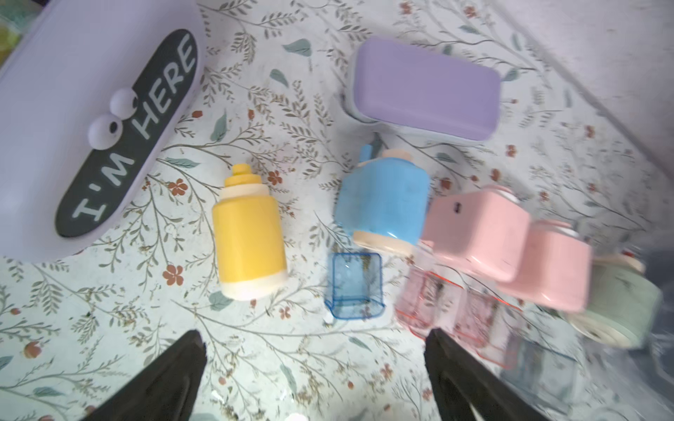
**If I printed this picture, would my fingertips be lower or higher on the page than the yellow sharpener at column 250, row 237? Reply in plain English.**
The fingertips are lower in the picture.

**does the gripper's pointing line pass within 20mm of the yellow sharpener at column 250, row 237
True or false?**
False.

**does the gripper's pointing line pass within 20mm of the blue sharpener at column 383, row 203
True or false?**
False.

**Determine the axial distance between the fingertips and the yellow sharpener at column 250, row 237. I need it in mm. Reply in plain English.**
Roughly 64mm.

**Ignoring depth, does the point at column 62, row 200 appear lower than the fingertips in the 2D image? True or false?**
False.

